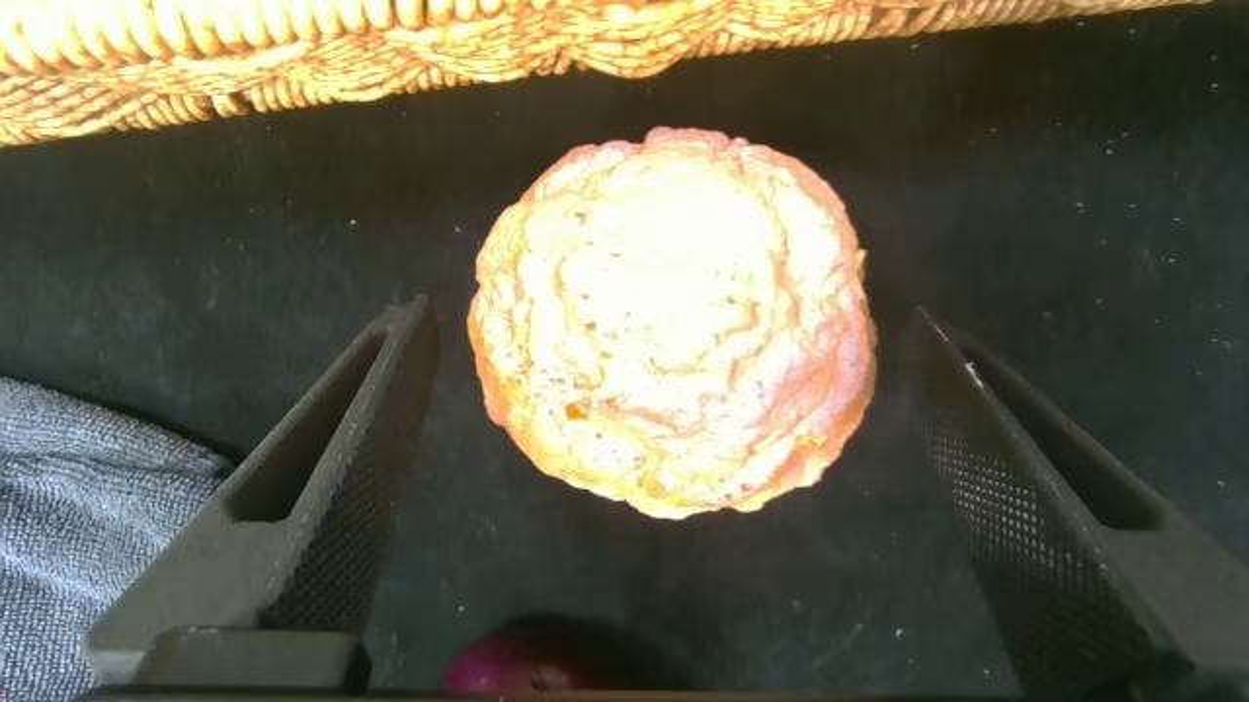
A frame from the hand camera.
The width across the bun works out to 6.6 cm.
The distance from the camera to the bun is 9.2 cm.
